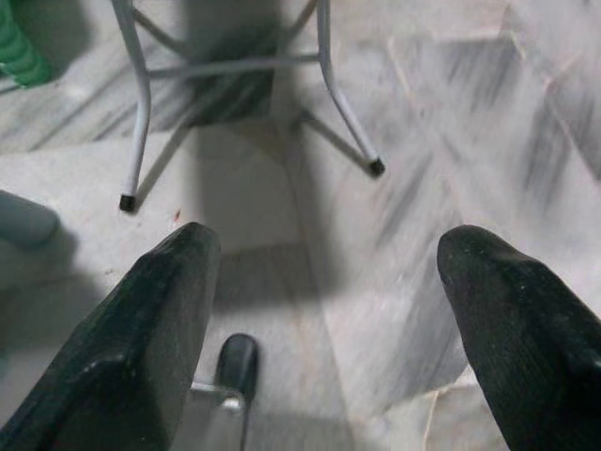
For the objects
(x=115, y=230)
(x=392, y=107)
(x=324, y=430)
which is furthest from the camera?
(x=392, y=107)

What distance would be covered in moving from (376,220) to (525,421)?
2.283 ft

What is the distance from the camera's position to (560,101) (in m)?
0.880

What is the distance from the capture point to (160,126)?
0.811 meters

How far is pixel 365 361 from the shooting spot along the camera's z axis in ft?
2.163

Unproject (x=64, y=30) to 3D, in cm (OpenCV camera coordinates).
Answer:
(-56.0, -45.6, 89.3)

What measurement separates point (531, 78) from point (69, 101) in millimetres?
1068

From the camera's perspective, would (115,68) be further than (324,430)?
Yes

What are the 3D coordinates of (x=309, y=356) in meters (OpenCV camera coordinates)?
(0.017, 0.234, 0.657)

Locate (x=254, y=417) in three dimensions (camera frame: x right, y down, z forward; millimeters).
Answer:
(-74, 321, 619)

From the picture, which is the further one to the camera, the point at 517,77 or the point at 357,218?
the point at 517,77

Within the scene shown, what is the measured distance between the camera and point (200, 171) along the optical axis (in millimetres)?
778

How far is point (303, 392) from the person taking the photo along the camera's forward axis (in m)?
0.637

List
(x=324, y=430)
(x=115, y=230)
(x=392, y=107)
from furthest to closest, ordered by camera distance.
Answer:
(x=392, y=107)
(x=115, y=230)
(x=324, y=430)

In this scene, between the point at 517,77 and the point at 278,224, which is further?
the point at 517,77

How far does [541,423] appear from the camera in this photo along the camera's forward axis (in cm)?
6.2

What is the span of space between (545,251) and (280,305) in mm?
537

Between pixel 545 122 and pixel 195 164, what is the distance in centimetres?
78.9

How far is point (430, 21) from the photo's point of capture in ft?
3.091

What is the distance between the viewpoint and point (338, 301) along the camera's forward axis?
0.694 metres

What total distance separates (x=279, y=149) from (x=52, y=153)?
472 millimetres

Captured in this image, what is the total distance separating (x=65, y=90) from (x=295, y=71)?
20.31 inches

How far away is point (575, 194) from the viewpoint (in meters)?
0.801
